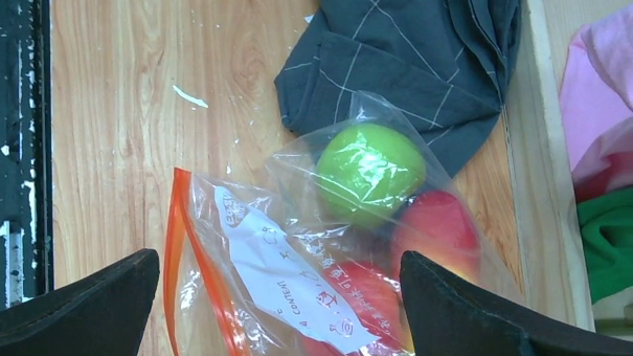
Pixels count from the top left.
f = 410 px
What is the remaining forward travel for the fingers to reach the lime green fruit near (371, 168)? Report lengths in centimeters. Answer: 11.9
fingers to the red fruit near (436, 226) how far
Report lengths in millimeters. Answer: 147
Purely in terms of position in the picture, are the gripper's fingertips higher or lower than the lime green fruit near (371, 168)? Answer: lower
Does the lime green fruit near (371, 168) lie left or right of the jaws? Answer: right
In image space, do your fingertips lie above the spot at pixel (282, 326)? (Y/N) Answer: Y
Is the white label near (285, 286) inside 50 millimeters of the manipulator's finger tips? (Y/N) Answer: N
